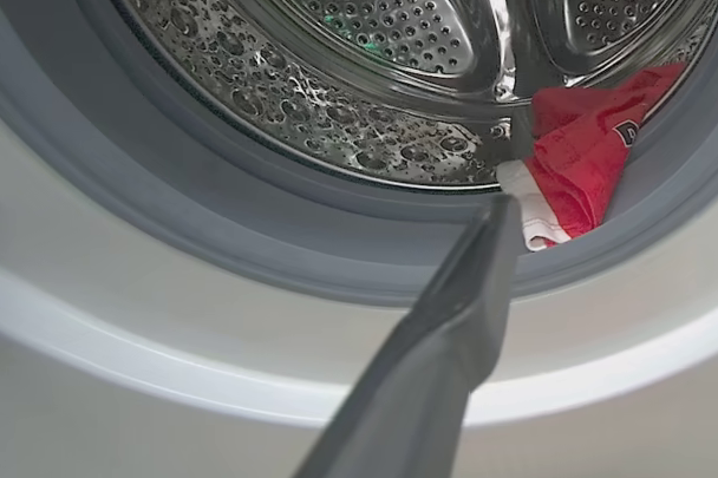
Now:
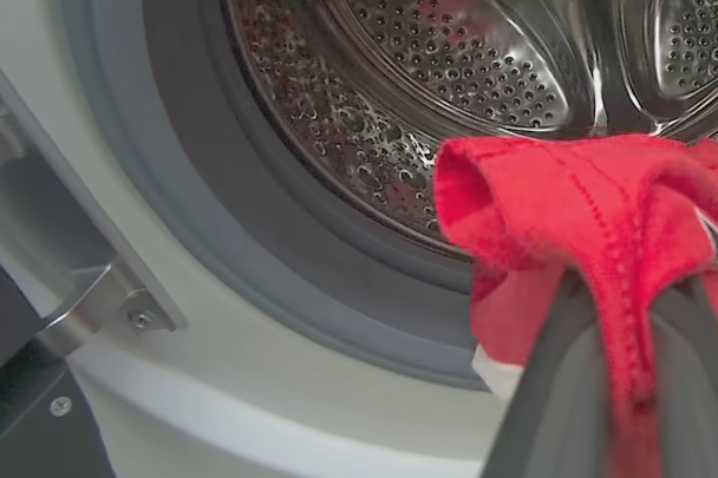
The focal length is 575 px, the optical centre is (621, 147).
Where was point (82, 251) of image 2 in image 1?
out of view
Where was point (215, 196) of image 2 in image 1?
[26, 49]
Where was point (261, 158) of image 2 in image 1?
[93, 28]
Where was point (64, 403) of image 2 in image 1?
out of view
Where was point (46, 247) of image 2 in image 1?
out of view
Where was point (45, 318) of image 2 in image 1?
out of view
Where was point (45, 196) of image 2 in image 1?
out of view
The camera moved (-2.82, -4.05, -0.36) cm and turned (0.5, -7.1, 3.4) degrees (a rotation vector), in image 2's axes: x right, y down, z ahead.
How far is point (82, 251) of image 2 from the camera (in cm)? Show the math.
Match in image 1: out of view, so can't triangulate
Depth: about 22.2 cm
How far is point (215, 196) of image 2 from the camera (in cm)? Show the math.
Match in image 1: (26, 49)
Lens distortion: too large to triangulate
Depth: about 22.1 cm
